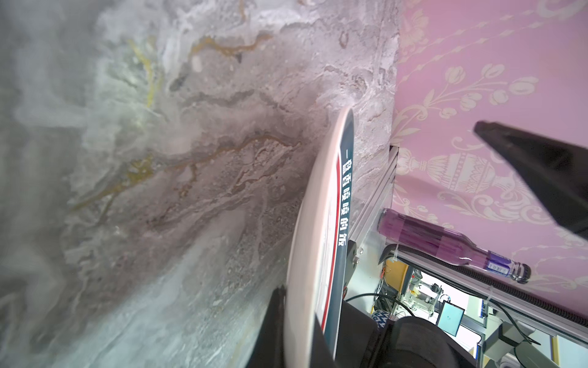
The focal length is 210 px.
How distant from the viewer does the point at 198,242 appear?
102 millimetres

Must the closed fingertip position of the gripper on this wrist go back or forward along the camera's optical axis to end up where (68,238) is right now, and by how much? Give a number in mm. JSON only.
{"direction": "back", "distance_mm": 29}

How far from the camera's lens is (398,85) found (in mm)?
350

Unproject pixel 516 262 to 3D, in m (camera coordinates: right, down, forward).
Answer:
(0.346, 0.118, 0.318)

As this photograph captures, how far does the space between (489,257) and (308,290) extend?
1.342 feet

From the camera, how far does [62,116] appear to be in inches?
2.28

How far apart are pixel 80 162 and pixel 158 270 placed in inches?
1.98

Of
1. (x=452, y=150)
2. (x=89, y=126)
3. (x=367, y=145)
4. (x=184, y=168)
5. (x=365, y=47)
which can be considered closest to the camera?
(x=89, y=126)

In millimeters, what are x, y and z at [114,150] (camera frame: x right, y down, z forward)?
(-59, -9, 69)

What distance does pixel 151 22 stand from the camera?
68 millimetres

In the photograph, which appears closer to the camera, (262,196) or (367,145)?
(262,196)

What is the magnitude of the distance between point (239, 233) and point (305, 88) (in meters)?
0.096

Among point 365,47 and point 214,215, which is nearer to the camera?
point 214,215

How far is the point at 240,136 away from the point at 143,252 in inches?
2.48

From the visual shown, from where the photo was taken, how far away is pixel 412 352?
0.631ft

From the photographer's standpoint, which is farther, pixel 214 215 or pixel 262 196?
pixel 262 196

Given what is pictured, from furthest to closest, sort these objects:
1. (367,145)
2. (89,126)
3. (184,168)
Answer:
(367,145)
(184,168)
(89,126)

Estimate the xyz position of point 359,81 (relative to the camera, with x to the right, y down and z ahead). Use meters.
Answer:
(0.066, -0.089, 0.199)

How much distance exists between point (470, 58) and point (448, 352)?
1.092 feet

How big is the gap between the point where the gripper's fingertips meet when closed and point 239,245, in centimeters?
4.6

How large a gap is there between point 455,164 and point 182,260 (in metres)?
0.443

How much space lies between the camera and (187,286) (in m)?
0.104

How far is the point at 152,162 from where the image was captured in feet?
0.256

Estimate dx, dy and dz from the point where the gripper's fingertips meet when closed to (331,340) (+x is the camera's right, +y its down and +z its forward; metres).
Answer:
(0.040, 0.097, 0.109)

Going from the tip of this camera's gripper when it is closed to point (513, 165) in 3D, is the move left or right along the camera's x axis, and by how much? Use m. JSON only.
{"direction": "right", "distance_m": 0.154}

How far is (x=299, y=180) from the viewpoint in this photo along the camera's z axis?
158mm

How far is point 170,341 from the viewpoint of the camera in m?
0.104
